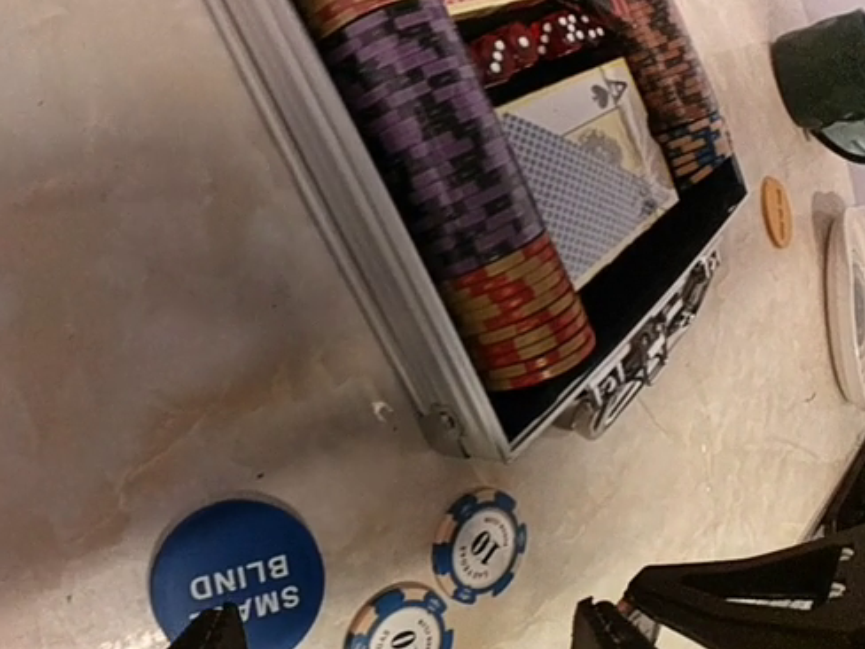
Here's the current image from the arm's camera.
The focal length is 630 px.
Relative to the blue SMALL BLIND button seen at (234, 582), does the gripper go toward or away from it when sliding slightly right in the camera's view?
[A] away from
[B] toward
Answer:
A
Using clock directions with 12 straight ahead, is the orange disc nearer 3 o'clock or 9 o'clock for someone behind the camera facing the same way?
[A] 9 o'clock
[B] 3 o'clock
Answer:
B
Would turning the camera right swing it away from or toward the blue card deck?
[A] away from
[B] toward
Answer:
B
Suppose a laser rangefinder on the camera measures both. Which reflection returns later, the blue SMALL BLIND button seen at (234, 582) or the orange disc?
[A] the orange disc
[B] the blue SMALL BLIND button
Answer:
A
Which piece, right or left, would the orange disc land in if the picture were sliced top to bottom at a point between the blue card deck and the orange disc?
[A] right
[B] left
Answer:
A
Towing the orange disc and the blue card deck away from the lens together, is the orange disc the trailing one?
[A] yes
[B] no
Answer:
B
